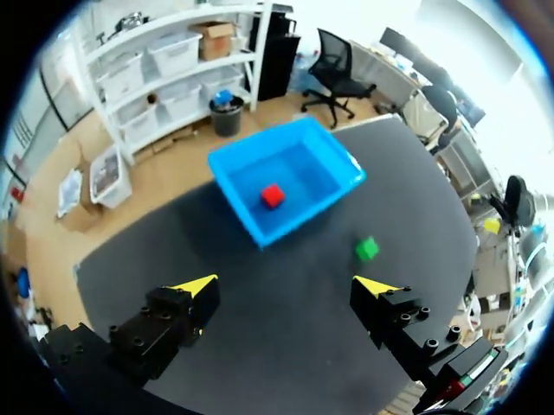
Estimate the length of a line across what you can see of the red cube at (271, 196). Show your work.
Real span: about 3.6 cm
Edges: (264, 203), (281, 189)
Span in the image = sqrt((281 - 264)^2 + (203 - 189)^2) = 22 px
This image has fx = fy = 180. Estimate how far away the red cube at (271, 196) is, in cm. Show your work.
Distance from the camera = focal length * real span / span in the image = 180 * 3.6 / 22 = 29.5 cm
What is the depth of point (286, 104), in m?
1.547
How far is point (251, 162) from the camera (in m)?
0.344
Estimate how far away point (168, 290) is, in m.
0.072
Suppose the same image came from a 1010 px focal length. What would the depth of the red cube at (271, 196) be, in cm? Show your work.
Distance from the camera = focal length * real span / span in the image = 1010 * 3.6 / 22 = 165.3 cm
